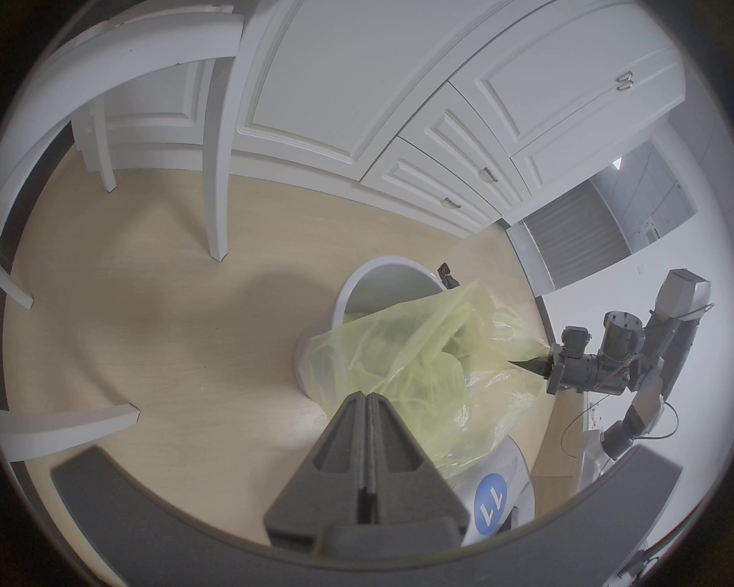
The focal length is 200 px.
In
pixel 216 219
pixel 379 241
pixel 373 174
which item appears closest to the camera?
pixel 216 219

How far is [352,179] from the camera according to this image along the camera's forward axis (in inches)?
21.03

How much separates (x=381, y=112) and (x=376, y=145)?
9.4cm

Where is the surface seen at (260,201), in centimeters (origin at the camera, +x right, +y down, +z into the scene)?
(-27.1, -23.6, 43.8)

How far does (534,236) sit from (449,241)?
19.283 ft

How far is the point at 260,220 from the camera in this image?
16.64 inches

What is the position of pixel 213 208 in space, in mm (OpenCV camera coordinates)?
(-215, -120, 222)

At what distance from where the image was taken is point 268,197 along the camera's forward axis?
45.7cm

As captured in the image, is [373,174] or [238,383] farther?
[373,174]

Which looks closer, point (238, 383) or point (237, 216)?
point (238, 383)

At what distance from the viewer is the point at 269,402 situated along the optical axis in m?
0.30

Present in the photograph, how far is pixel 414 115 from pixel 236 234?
0.49 m

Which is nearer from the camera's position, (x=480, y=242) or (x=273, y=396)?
(x=273, y=396)

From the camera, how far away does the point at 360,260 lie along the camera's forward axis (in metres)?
0.56

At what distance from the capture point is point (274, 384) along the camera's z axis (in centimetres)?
31.9

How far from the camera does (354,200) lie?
0.64m

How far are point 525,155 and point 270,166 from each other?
32.69 inches

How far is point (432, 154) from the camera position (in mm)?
484

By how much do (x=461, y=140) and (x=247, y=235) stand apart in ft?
2.02

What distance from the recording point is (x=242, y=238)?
38.2 cm

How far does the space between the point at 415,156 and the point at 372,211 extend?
0.24 m

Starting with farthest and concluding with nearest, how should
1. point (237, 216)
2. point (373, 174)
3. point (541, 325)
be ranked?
point (541, 325), point (373, 174), point (237, 216)

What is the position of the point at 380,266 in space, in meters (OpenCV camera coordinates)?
(0.015, -0.033, 0.232)
